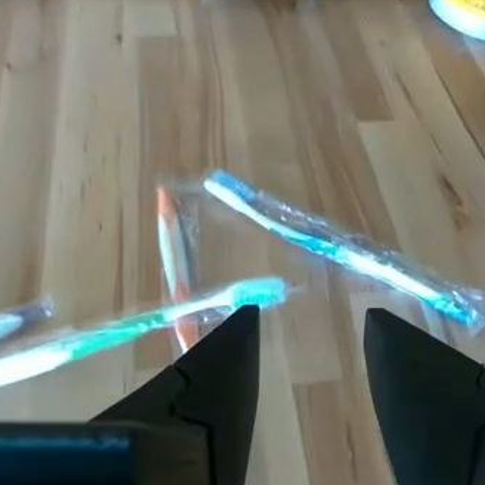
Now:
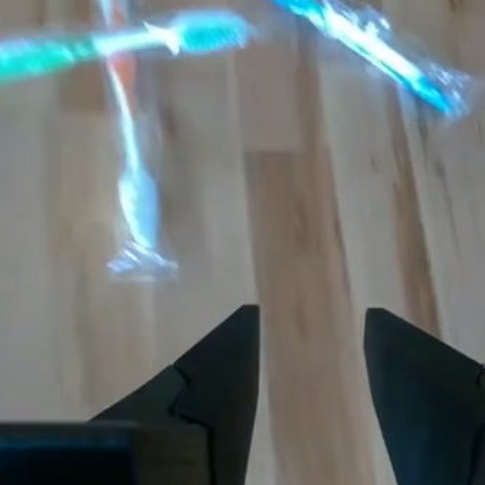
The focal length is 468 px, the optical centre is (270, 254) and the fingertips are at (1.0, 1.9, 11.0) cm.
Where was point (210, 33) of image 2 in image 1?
[257, 298]
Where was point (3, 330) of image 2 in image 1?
out of view
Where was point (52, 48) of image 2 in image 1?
[130, 323]
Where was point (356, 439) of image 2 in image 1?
out of view
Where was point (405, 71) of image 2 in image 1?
[425, 294]
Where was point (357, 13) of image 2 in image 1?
[378, 255]
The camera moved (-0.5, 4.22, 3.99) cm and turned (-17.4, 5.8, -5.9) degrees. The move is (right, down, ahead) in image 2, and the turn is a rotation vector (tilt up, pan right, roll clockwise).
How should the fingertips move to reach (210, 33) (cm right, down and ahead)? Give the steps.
Same point in image 1: (257, 298)
Lens distortion: small
With the camera's turn undone = (257, 298) rotated by (17.4, -5.8, 5.9) degrees = (211, 150)
Parallax in y = 150 - 33 = 117 px
Pixels from centre = 150 - 254 = -104 px
Depth = (focal length * move down - pixels from centre * move ahead) / parallax = (468 * 4.22 - (-104) * 3.99) / 117 = (1974.96 - (-414.96)) / 117 = 2389.92 / 117 = 20.4 cm
Right of the camera = (x - centre x) * depth / focal length = (210 - 270) * 20.4 / 468 = -2.6 cm
Down from the camera = (y - centre y) * depth / focal length = (33 - 254) * 20.4 / 468 = -9.6 cm
From the fingertips = (right, down, depth) - fingertips = (-2.6, -9.6, 20.4) - (1.0, 1.9, 11.0) = (-3.6, -11.5, 9.4) cm
Would closing now pinch that exact spot? no
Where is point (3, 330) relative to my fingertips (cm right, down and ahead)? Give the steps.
Same point in image 1: out of view, so can't triangulate
Depth by eye: about 18.1 cm
Right of the camera: about -10.5 cm
Down from the camera: about 3.0 cm
From the fingertips = (right, down, depth) - fingertips = (-10.5, 3.0, 18.1) - (1.0, 1.9, 11.0) = (-11.5, 1.1, 7.1) cm
Would closing now pinch that exact spot? no
